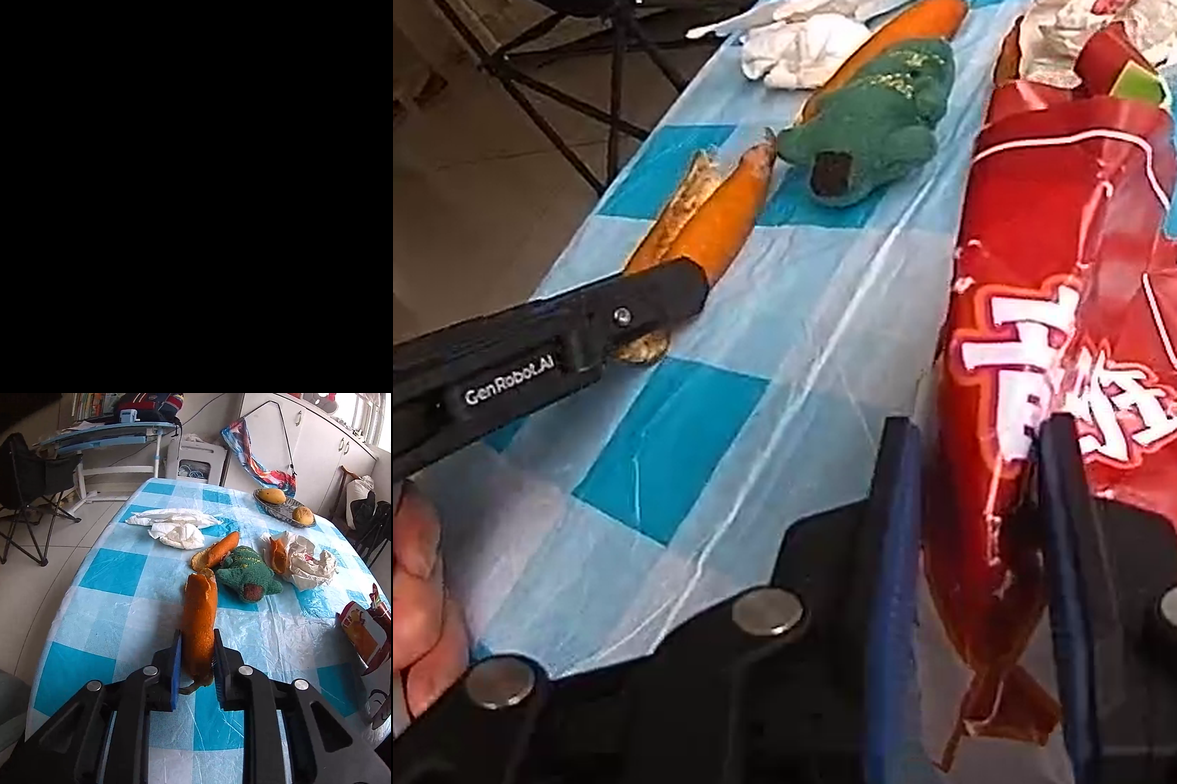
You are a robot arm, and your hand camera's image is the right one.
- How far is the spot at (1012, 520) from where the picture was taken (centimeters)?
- 10.7 cm
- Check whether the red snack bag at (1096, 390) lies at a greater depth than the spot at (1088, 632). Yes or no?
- Yes
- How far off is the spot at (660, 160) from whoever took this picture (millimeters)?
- 377 mm
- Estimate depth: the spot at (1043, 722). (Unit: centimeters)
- 9.3 cm
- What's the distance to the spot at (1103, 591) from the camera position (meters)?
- 0.080 m
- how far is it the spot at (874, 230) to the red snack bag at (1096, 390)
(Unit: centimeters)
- 14.8 cm
